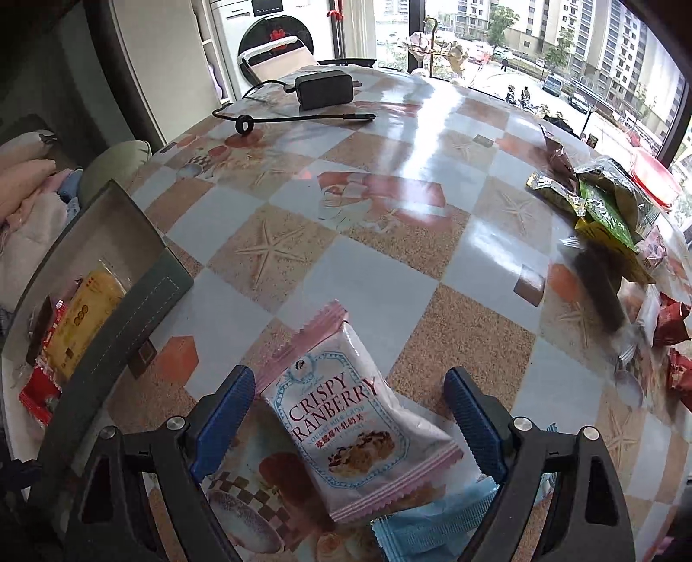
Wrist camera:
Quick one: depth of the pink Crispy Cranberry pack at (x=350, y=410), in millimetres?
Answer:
91
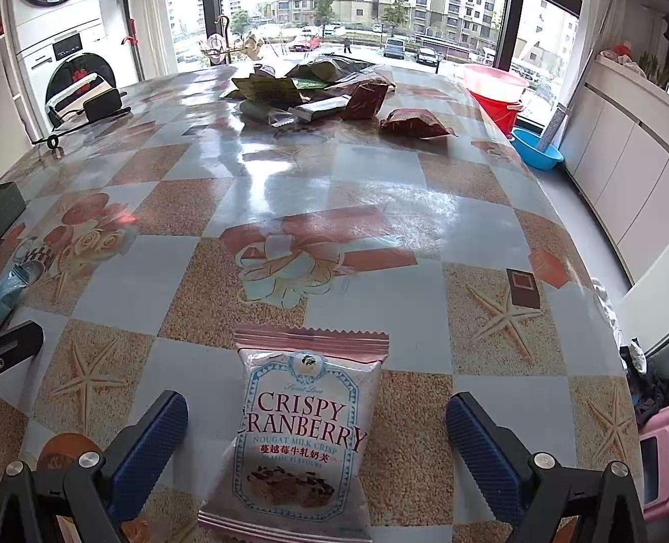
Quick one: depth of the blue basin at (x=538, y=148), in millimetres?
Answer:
1438
